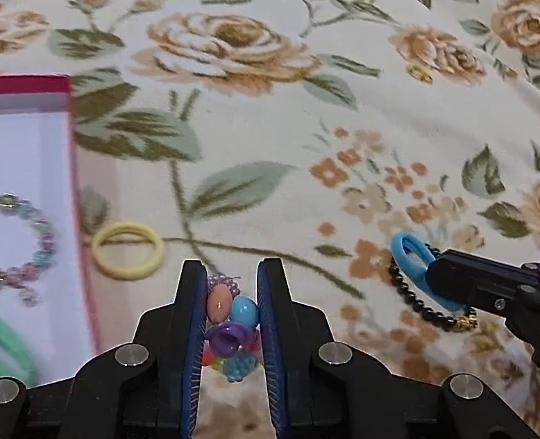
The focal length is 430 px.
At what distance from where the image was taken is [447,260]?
0.182 meters

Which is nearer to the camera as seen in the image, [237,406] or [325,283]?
[237,406]

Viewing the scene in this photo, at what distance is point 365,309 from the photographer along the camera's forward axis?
0.248 m

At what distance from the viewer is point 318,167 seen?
304 millimetres

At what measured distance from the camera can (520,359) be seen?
243 millimetres

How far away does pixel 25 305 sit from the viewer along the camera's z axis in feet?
0.617

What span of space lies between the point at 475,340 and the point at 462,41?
456mm

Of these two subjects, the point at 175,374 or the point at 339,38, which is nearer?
the point at 175,374

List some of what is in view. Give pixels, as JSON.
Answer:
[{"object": "colourful bead bracelet", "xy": [228, 333]}]

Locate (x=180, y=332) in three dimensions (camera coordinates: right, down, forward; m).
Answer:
(-0.019, 0.025, 0.090)

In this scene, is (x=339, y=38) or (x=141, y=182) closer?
(x=141, y=182)

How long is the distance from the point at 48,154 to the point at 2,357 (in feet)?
0.425

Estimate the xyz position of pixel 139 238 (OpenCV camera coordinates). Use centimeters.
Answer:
(-7.3, 1.2, 23.3)

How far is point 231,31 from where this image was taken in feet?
1.178

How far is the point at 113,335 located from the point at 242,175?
135mm

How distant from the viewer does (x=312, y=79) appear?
0.352m

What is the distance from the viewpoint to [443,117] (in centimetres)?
38.2

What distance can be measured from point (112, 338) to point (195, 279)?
11.3cm
